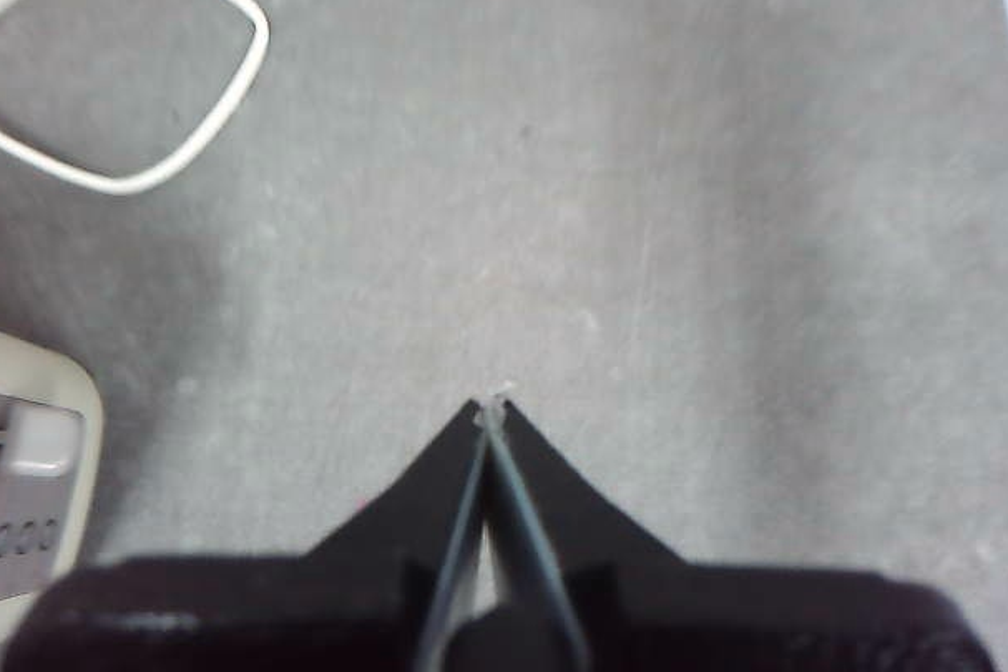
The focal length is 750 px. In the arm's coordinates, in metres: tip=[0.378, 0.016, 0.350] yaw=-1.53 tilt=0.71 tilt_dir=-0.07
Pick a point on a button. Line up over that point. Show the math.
Button: at (40, 438)
Going straight down, the gripper lands at: (440, 508)
Error right in the picture ≈ -0.160 m
Error up in the picture ≈ 0.021 m
Picture right, in the arm's axes = (cos(yaw), sin(yaw)) = (cos(-1.53), sin(-1.53)) = (0.041, -0.999)
Picture up, in the arm's axes = (-sin(yaw), cos(yaw)) = (0.999, 0.041)
Move = error right · picture right + error up · picture up = -0.160 · (0.041, -0.999) + 0.021 · (0.999, 0.041) = (0.014, 0.161) m
New position = tip + move = (0.378, 0.016) + (0.014, 0.161) = (0.392, 0.177) m
Distance to move = √(0.014² + 0.161²) = 0.162 m
Lined up to begin with (within 0.02 m)? 0.162 ≥ 0.02, so no
